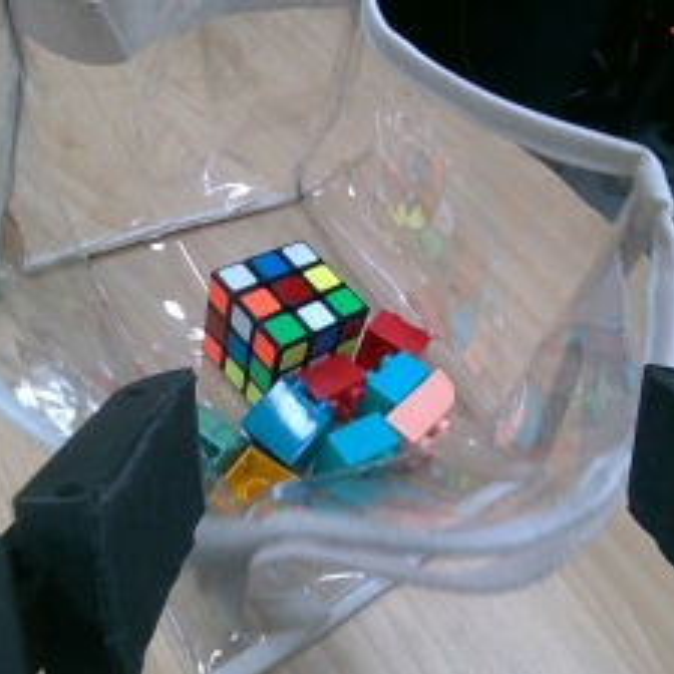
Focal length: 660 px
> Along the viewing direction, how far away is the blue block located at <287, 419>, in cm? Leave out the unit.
29
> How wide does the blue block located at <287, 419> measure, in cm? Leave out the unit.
3
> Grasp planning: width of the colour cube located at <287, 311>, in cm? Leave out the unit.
8
